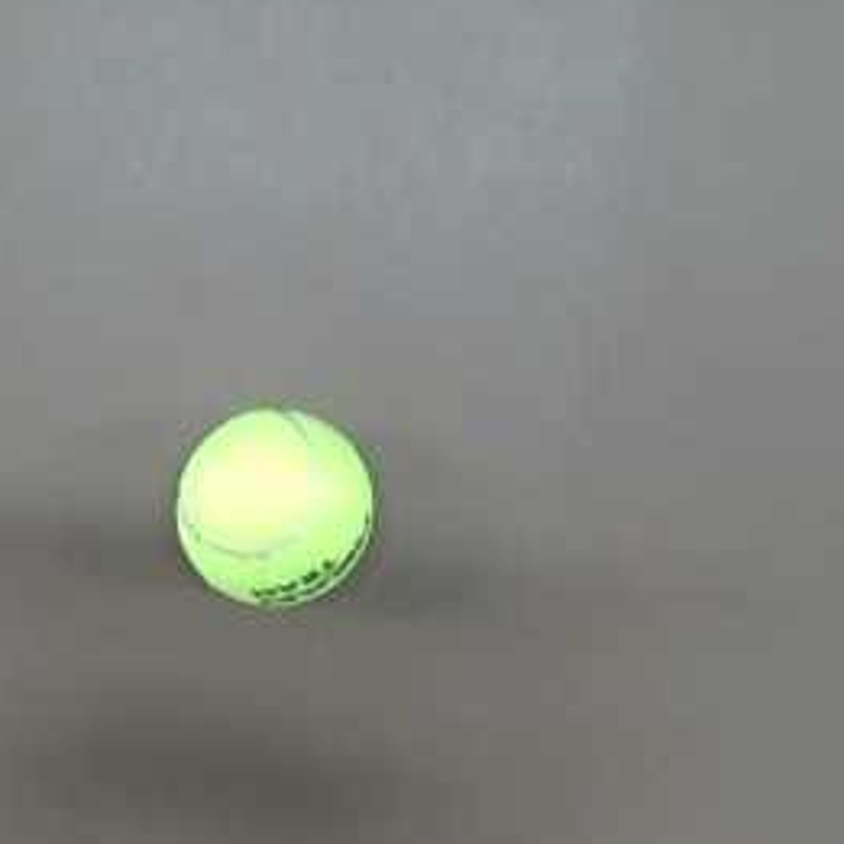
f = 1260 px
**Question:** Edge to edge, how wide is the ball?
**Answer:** 6.6 cm

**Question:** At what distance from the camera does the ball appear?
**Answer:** 40.2 cm

